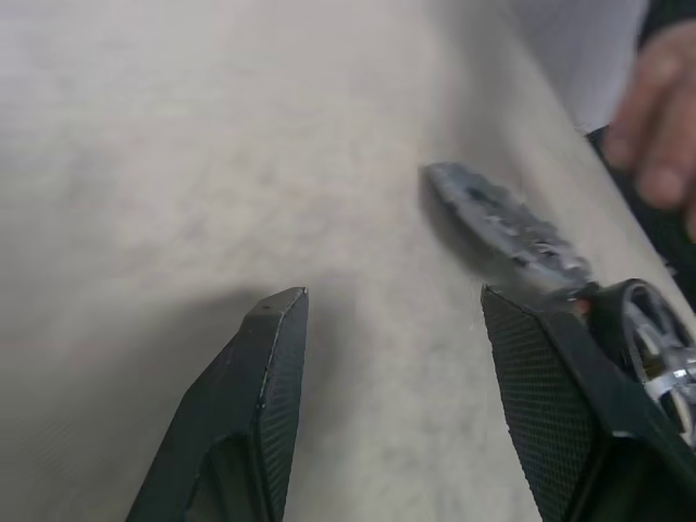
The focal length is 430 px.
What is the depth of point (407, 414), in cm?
12.4
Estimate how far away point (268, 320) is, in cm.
8.4
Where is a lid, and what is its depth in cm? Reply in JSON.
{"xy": [506, 228], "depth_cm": 18.3}
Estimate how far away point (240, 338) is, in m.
0.08
